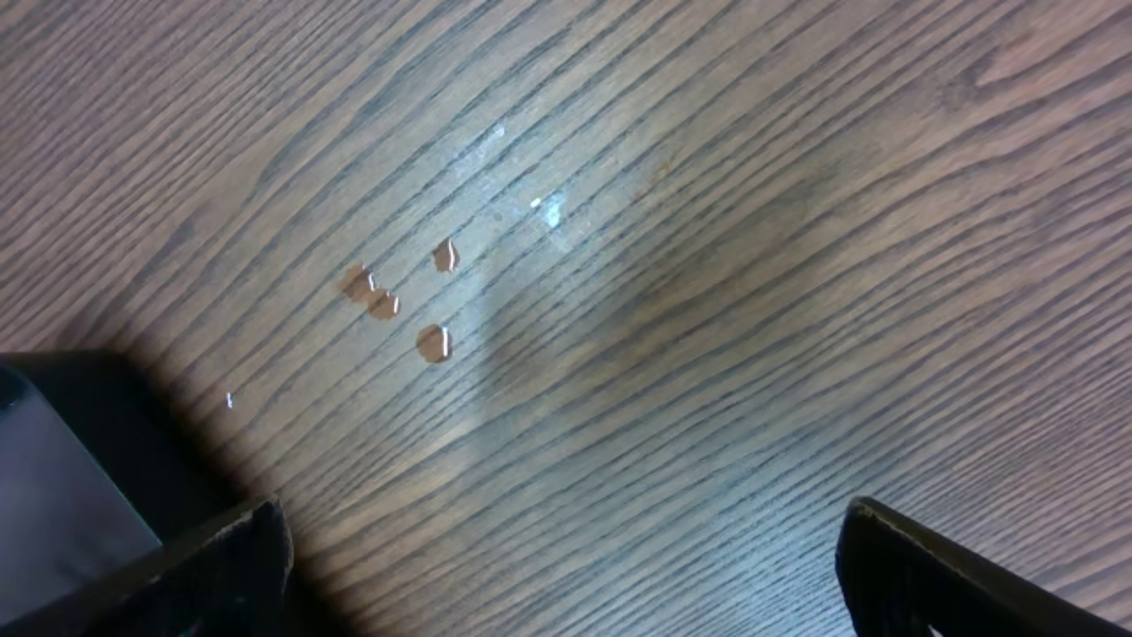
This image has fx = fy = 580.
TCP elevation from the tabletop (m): 0.109
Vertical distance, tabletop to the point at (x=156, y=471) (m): 0.023
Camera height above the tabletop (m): 0.198
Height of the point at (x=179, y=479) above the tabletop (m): 0.018
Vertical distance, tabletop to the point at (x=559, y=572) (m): 0.000
